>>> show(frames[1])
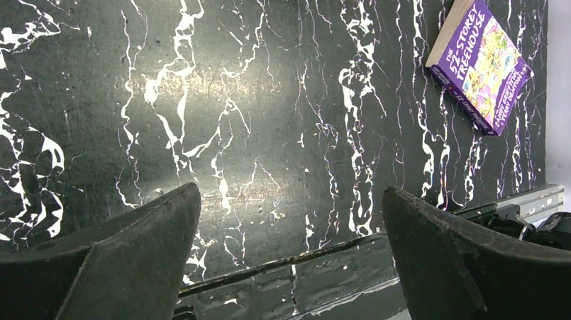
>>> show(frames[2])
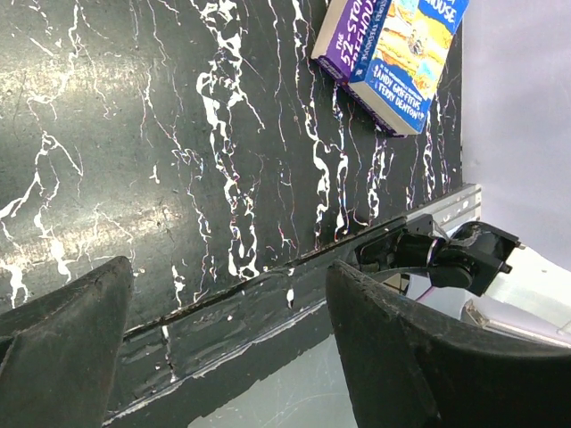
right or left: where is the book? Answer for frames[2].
Right.
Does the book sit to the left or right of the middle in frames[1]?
Right.
